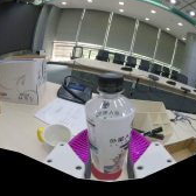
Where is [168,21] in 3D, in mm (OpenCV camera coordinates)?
(2760, -3060, 2417)

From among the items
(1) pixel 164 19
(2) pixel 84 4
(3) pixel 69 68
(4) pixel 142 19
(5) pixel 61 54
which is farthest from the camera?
(5) pixel 61 54

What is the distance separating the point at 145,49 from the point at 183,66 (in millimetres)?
2110

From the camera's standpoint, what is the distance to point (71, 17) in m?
3.744

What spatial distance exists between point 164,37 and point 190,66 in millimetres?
2278

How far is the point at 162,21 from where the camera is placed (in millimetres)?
2676

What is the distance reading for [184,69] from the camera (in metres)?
2.753

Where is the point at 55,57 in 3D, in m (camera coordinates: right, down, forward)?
(-2.291, -2.029, 4.710)

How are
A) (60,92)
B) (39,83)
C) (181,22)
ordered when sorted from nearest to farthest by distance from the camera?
(39,83) → (60,92) → (181,22)

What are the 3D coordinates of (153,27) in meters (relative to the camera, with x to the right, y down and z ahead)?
(2.667, -3.492, 3.577)

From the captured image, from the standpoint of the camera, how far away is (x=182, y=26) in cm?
209.6

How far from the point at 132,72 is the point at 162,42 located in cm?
402.1

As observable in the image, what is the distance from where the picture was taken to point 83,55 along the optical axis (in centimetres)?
455.4

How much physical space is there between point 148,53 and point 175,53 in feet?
5.395

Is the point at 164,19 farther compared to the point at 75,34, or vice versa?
the point at 75,34

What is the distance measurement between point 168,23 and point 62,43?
5116mm

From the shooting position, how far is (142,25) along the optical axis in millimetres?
3644

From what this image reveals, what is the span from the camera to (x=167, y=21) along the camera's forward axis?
2.471 m

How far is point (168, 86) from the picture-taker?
1.500 m

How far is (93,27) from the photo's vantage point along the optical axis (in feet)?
13.053

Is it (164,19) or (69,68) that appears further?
(164,19)

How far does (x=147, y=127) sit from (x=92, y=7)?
17.270 ft

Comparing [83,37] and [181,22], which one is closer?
[181,22]
